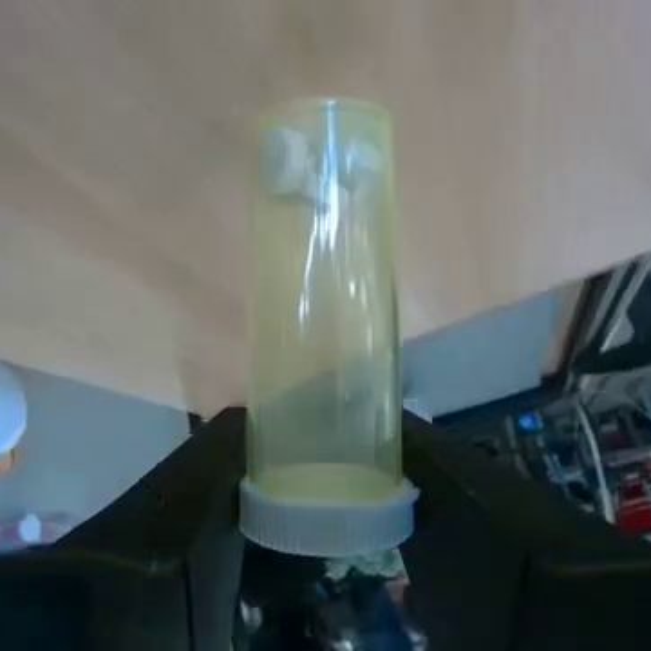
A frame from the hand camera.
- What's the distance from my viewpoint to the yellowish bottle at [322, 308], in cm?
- approximately 8.2 centimetres
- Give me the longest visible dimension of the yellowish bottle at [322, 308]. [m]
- approximately 0.063 metres
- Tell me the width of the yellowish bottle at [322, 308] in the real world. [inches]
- approximately 0.9 inches
